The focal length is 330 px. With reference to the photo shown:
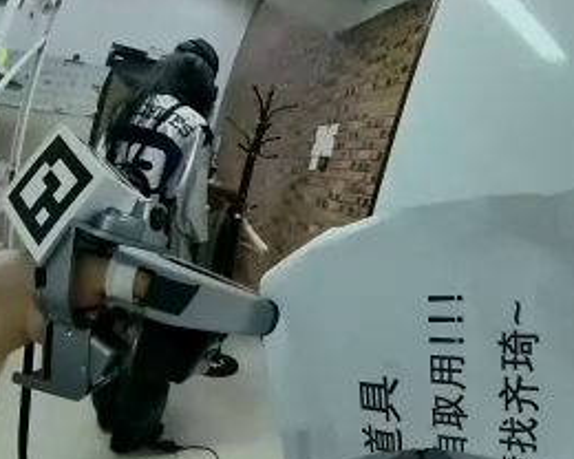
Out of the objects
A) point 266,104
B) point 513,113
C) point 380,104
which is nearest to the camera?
point 513,113

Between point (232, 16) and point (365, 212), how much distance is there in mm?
4755

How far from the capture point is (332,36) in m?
2.639

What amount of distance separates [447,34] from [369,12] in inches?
75.49

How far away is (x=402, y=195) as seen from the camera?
2.024ft

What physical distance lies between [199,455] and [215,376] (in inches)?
26.26

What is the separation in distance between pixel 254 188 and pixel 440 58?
115.21 inches

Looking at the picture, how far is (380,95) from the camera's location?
179.4 centimetres

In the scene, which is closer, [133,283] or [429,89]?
[133,283]

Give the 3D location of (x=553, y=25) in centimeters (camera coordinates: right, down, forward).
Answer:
(35.2, -33.4, 36.5)

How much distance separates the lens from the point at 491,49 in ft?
1.564

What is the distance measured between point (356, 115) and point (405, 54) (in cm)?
45.5

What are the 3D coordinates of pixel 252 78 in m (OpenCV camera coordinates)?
(-0.540, -2.023, 4.703)

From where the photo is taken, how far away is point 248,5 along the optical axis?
16.516 feet

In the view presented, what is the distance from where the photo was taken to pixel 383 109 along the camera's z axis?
1746 millimetres

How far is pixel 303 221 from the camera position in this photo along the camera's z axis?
2335 millimetres

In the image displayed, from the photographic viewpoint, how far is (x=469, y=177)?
46.4cm

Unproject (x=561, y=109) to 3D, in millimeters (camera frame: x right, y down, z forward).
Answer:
(333, -178, 330)

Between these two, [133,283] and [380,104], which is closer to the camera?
[133,283]

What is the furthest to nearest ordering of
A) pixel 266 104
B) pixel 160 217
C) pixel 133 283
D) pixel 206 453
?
pixel 266 104
pixel 206 453
pixel 160 217
pixel 133 283

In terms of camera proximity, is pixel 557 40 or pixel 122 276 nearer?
pixel 122 276

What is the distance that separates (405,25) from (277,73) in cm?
214.8

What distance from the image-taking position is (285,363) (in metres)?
0.214
